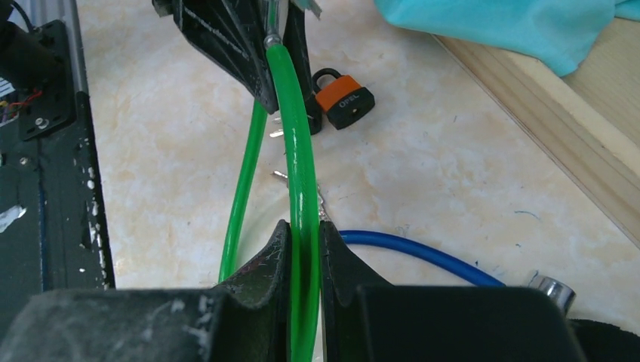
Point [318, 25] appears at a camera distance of 0.38 meters.
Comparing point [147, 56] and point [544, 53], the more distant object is point [147, 56].
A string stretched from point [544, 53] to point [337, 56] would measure 0.19 meters.
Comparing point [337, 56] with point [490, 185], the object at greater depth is point [337, 56].
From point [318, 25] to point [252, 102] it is 0.12 meters.
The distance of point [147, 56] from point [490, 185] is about 0.43 meters.
